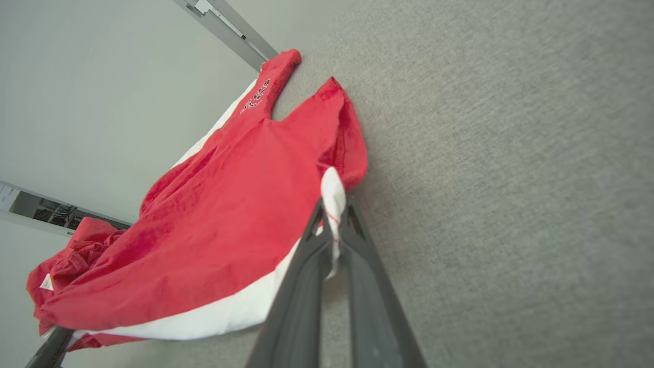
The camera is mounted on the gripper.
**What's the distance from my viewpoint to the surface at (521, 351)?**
The depth is 8.8cm.

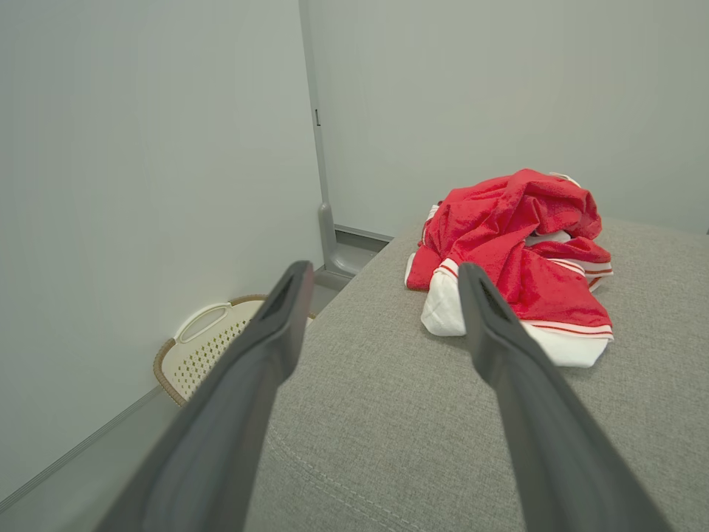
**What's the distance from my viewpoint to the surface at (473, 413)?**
The depth is 25.9cm.

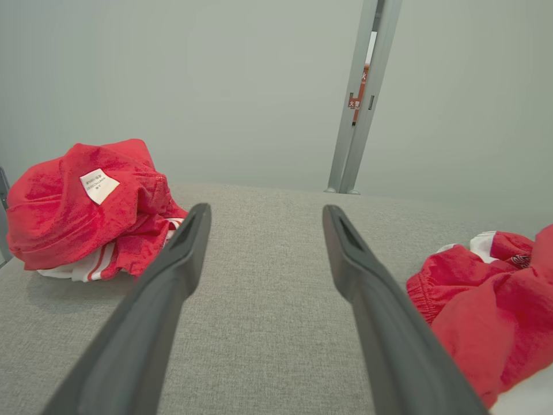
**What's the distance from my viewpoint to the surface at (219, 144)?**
The depth is 74.1cm.

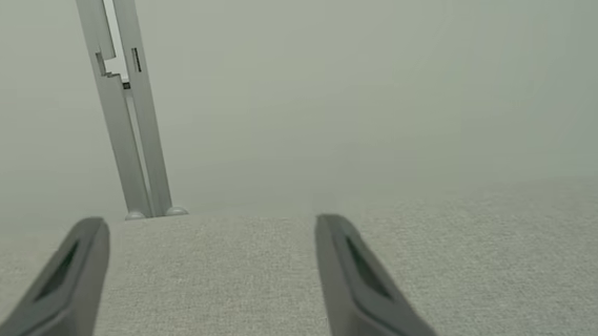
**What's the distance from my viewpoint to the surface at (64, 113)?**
The depth is 75.5cm.

